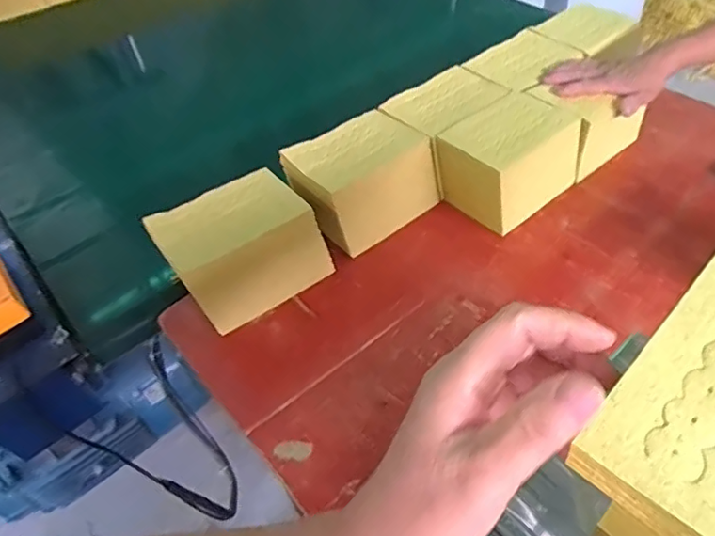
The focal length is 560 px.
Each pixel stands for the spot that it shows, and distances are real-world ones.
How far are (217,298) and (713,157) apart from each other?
0.75m

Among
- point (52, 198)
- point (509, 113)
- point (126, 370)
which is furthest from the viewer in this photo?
point (126, 370)

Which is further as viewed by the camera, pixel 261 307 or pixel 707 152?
pixel 707 152

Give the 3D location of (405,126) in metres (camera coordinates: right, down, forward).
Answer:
(0.068, -0.195, 0.758)

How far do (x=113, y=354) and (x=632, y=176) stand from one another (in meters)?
0.75

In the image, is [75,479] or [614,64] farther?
[75,479]

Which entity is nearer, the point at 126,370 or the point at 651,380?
the point at 651,380

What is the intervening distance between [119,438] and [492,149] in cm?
100.8

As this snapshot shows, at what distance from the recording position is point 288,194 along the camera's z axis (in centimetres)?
67.4

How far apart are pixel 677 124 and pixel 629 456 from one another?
82.4 centimetres

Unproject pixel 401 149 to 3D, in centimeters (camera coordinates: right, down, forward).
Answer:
(6.0, -15.4, 72.0)

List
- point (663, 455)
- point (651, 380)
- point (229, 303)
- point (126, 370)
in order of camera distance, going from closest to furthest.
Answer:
point (663, 455), point (651, 380), point (229, 303), point (126, 370)

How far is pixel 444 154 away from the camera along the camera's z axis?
732mm

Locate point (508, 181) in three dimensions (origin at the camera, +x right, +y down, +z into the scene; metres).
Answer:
(0.195, -0.111, 0.690)

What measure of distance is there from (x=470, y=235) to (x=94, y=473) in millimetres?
971

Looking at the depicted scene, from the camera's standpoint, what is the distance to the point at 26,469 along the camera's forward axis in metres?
1.15

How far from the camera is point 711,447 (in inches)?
7.81

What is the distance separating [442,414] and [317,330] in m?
0.47

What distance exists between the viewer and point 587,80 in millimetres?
761

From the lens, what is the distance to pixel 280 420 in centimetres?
60.9

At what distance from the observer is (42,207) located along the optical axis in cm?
89.1

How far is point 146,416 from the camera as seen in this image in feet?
4.13

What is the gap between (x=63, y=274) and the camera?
821 mm
